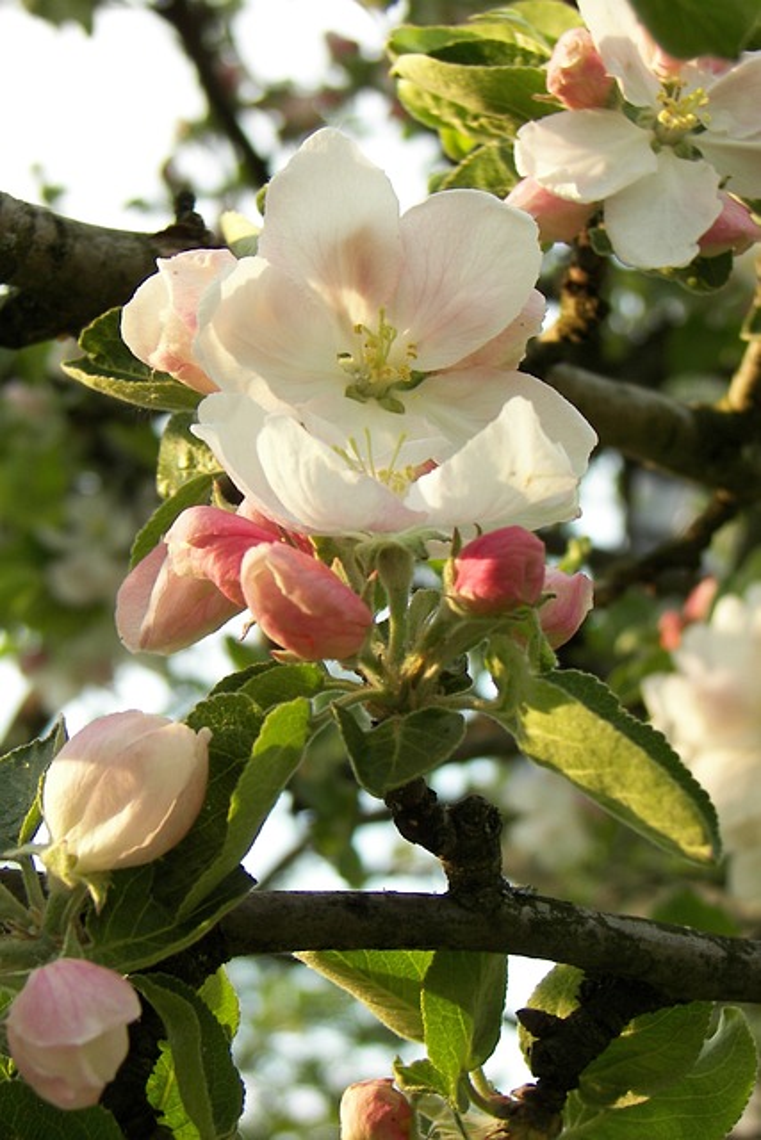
Question: What gripper opening do I need for the blossom cluster at (346, 399)? Roughly is fine. Use a full sentence.
Answer: The real-world width of the blossom cluster at (346, 399) is close to 5 centimetres.

Question: How far into the scene is the green leaf at (255, 791), counting from the camera? Roughly is fine. Use a full sentence.
Answer: The green leaf at (255, 791) lies at roughly 27 centimetres from the camera.

